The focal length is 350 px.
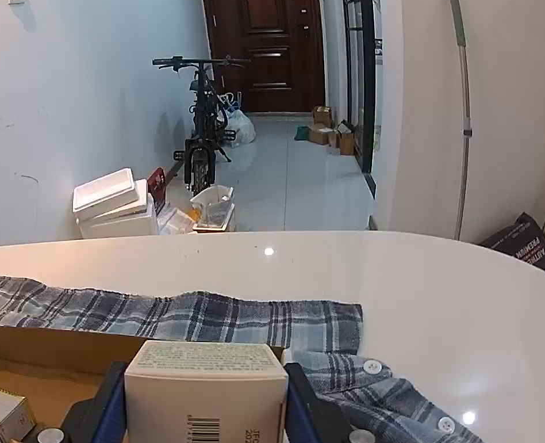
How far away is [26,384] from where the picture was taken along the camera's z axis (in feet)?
0.572

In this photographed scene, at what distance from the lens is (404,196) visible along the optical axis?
1353 mm

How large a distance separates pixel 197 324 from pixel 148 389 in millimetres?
152

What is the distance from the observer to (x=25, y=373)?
18.1 cm

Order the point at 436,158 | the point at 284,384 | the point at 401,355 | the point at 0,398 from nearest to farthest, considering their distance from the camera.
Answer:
1. the point at 284,384
2. the point at 0,398
3. the point at 401,355
4. the point at 436,158

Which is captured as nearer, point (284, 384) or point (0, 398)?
point (284, 384)

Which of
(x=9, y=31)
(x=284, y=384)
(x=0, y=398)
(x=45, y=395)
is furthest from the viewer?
(x=9, y=31)

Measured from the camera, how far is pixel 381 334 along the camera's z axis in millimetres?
245

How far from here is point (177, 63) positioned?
5.462 ft

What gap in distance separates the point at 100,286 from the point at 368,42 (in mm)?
2233

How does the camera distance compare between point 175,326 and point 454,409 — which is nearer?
point 454,409

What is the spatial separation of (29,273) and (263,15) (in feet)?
12.359

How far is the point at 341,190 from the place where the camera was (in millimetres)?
2186

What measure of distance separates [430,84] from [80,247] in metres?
1.231

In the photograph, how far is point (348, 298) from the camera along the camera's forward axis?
0.279m

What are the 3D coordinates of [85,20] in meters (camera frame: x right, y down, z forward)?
(-0.758, -0.945, 1.242)

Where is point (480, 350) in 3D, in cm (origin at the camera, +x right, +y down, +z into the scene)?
(16.8, 8.9, 22.8)

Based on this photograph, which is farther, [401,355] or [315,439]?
[401,355]

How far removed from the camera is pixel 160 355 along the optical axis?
0.110 meters

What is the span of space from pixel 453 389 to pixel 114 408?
8.58 inches

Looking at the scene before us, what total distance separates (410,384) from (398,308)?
8.2cm

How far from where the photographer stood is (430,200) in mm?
1326

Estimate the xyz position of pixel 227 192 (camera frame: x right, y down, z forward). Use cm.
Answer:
(-19.2, -12.8, 154.4)
